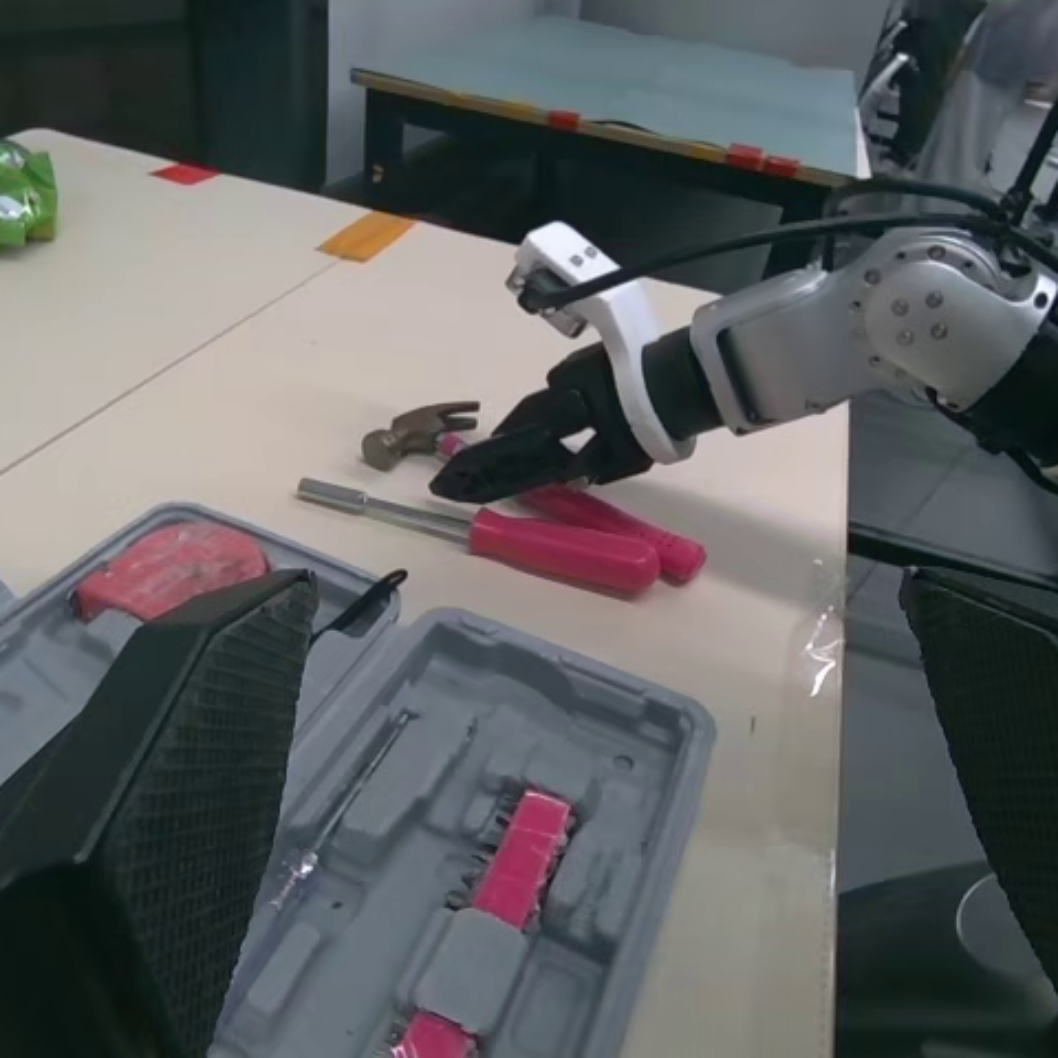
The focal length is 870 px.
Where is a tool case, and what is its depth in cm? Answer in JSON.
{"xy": [514, 715], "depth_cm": 31.4}
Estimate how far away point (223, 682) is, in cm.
7.5
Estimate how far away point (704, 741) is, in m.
0.301
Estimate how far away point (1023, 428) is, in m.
0.327
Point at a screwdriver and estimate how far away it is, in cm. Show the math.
Position in the image: (622, 563)
Edges: (333, 508), (658, 572)
Size in the image = √((658 - 333)² + (572 - 508)²) = 331 px
Physical size ≈ 15.4 cm
Distance = focal length × physical size / size in the image = 870 × 15.4 / 331 = 40.5 cm
